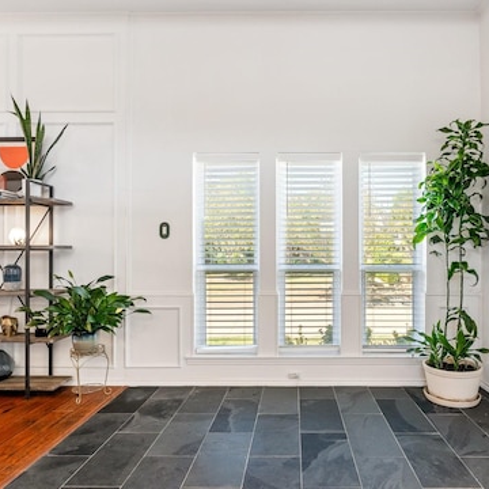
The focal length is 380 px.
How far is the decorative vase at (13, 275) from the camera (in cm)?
310.9
